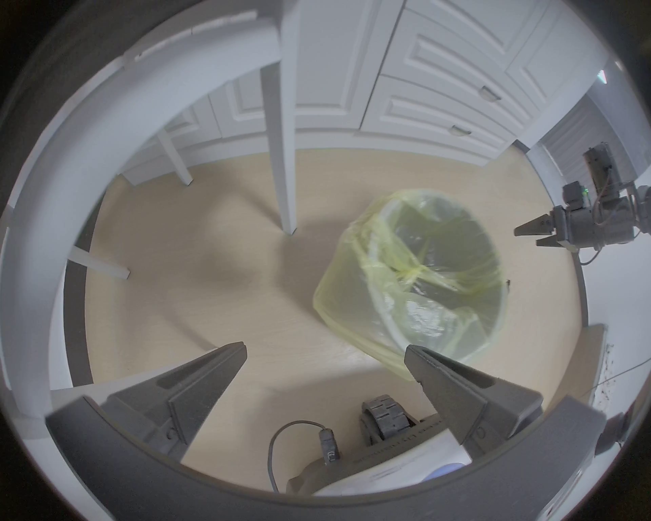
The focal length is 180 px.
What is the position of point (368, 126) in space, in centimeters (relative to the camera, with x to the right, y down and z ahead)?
(13.4, -41.6, 44.8)

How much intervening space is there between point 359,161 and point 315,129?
0.177 meters

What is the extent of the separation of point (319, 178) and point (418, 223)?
34.6cm

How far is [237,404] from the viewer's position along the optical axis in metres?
0.293

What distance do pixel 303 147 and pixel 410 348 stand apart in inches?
23.78

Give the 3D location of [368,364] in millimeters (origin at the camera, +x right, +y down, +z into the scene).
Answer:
(97, 233, 356)

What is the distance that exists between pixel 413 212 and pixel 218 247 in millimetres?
418

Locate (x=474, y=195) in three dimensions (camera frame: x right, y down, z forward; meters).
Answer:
(0.649, -0.287, 0.587)

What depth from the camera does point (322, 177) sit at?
1.602 feet

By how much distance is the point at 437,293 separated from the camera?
253mm

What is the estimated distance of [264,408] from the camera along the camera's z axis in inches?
11.79

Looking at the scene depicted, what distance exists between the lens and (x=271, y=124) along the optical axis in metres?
0.154

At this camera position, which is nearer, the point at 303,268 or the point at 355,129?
the point at 303,268

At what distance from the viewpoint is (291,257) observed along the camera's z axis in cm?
40.4

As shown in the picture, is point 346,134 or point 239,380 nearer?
point 239,380

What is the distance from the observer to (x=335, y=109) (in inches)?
15.04

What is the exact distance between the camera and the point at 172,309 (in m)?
0.329

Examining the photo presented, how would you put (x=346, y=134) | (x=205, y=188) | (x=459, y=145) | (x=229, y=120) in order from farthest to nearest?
(x=459, y=145) → (x=346, y=134) → (x=205, y=188) → (x=229, y=120)

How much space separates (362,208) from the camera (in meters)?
0.475

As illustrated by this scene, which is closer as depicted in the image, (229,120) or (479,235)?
(479,235)

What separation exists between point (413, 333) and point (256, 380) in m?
0.338

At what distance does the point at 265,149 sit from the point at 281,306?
18.53 inches

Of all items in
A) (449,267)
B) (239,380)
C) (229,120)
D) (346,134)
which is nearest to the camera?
(449,267)
